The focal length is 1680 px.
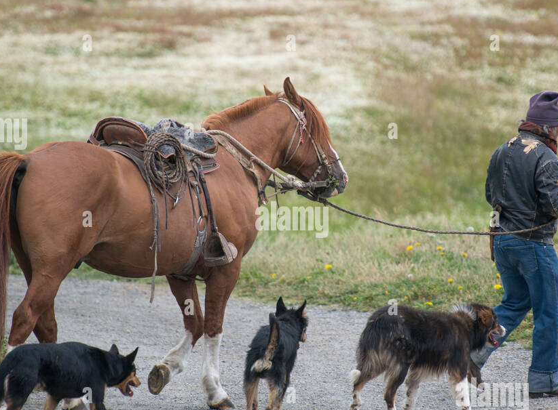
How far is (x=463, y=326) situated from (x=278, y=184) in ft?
9.20

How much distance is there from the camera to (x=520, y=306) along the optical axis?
1506 cm

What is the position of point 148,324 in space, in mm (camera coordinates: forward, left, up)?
(20106, 1567, -1441)

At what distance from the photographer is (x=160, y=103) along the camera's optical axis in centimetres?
5605

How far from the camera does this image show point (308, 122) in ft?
51.6

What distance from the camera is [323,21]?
78565 millimetres

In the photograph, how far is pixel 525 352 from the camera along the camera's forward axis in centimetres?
1746

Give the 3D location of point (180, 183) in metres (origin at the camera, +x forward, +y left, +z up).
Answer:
(13.24, 0.78, 0.17)

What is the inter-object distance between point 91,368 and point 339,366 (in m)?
5.69

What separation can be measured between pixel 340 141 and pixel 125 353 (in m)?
34.2

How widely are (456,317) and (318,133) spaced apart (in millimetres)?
2721

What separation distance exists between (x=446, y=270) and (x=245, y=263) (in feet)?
12.5

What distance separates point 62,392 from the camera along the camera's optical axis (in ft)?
37.3

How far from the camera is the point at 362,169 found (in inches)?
1940

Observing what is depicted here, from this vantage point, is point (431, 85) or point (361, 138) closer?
point (361, 138)

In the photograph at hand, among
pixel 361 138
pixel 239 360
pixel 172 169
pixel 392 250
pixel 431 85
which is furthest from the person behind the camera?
pixel 431 85

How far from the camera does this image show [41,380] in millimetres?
11211

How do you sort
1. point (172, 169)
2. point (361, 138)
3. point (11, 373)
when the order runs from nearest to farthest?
point (11, 373) → point (172, 169) → point (361, 138)

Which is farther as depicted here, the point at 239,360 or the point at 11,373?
the point at 239,360

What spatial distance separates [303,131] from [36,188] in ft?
14.1

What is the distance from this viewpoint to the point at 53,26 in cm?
7709

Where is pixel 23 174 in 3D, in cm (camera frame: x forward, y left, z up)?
(1192, 181, 22)

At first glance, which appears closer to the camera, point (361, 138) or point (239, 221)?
point (239, 221)
